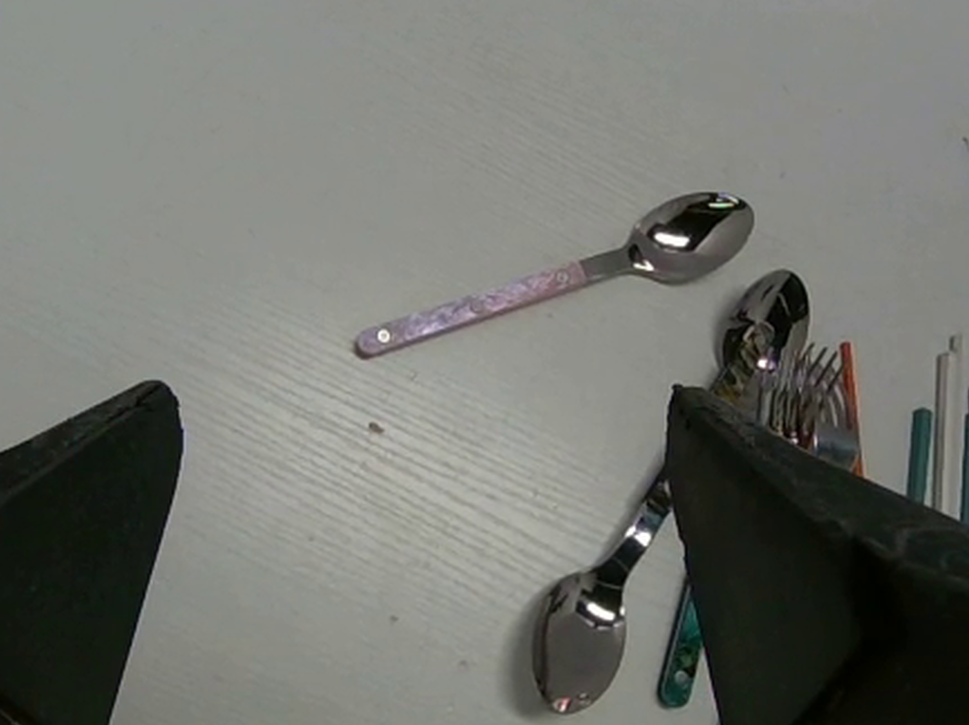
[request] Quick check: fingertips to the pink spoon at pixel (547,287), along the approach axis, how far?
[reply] The pink spoon at pixel (547,287) lies ahead of the gripper tips, along the gripper axis, by 0.192 m.
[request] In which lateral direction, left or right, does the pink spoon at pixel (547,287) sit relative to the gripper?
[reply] To grasp the pink spoon at pixel (547,287), the jaws have to slide right.
